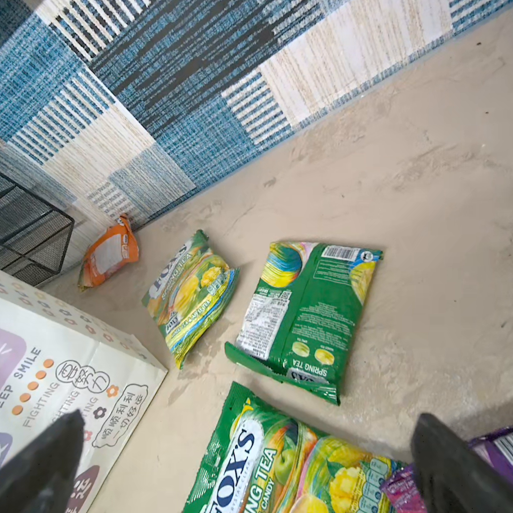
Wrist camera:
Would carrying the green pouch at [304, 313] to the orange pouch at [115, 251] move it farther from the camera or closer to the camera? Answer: Farther.
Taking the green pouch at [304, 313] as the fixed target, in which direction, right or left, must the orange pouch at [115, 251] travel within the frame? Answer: Right.
